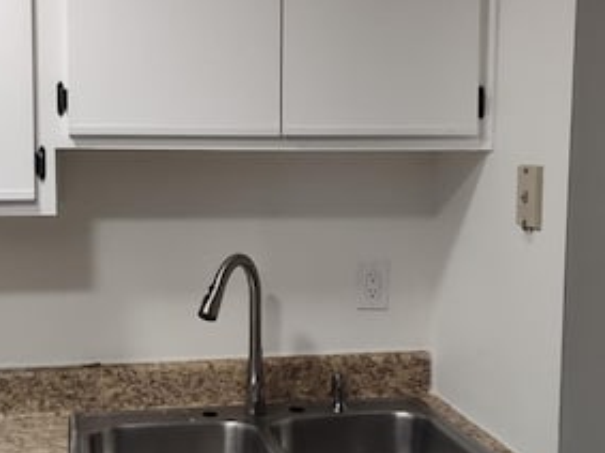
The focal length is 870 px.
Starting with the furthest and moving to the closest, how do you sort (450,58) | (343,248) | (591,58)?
(343,248) → (450,58) → (591,58)

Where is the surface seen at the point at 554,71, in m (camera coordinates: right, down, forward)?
(0.45, -0.27, 1.55)

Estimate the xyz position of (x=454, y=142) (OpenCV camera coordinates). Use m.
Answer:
(0.31, -0.17, 1.80)

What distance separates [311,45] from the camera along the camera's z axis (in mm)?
1717

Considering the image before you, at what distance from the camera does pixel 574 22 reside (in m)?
1.48

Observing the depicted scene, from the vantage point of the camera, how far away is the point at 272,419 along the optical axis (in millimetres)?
1936

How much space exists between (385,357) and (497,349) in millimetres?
387

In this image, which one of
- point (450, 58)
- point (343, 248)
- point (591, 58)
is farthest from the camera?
point (343, 248)

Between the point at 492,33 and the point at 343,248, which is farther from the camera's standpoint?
the point at 343,248

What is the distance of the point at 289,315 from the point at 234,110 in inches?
23.1

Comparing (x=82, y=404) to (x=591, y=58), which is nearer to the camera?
(x=591, y=58)

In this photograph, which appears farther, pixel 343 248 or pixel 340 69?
pixel 343 248

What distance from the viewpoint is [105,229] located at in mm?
1969

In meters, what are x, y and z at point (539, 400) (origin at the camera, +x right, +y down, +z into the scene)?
(0.43, 0.32, 1.61)

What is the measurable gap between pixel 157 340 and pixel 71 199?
0.38 metres

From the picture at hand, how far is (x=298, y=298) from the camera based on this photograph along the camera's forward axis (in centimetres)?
208

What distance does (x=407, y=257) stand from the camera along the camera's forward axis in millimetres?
2128

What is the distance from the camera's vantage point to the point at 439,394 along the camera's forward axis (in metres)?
2.11

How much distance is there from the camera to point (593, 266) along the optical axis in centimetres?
153

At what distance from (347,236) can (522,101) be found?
0.58 meters

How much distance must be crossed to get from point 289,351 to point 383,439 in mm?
296

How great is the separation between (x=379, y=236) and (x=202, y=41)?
0.70 meters

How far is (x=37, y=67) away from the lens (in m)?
1.63
